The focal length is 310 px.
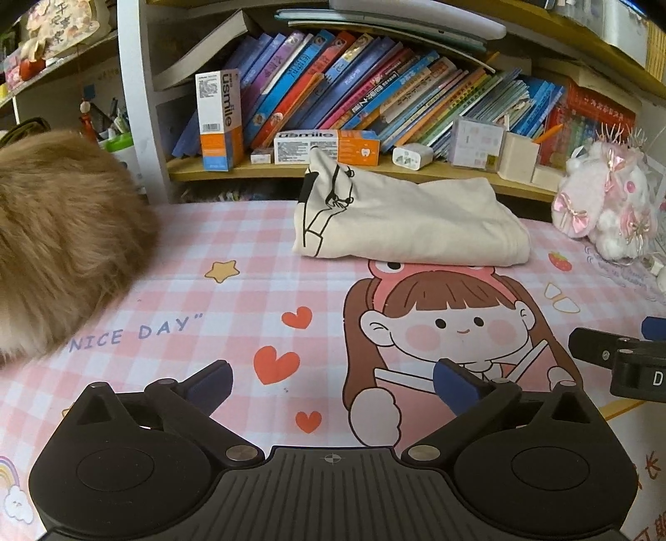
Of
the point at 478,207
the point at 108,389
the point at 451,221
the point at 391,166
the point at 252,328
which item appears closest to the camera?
the point at 108,389

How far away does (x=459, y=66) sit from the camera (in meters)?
0.355

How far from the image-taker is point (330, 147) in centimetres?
39.0

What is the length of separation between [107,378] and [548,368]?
0.358 m

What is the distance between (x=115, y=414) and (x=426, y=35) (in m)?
0.454

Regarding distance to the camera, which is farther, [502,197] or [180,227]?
[502,197]

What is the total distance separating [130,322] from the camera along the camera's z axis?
23.6 cm

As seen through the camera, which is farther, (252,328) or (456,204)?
(456,204)

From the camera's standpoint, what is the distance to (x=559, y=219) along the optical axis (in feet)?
1.210

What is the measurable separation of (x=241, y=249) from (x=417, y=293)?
0.606 ft

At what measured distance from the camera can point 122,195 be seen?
0.847 feet

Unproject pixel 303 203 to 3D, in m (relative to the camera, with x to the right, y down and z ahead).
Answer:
(-0.029, -0.080, 0.293)

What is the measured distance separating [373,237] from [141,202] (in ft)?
0.923

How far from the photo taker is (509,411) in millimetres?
77

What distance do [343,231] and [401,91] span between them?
0.270m

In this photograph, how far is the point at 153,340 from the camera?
22.4 centimetres

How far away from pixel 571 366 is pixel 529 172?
32.7 cm

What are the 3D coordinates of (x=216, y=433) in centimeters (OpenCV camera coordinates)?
(-2.9, 3.6, 6.6)

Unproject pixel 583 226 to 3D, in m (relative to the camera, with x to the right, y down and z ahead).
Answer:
(0.359, -0.086, 0.332)

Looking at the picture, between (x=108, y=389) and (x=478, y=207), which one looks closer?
(x=108, y=389)

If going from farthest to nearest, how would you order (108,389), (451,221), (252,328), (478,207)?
(478,207) > (451,221) > (252,328) > (108,389)

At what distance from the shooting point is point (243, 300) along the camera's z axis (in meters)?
0.262

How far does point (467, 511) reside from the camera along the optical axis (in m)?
0.041
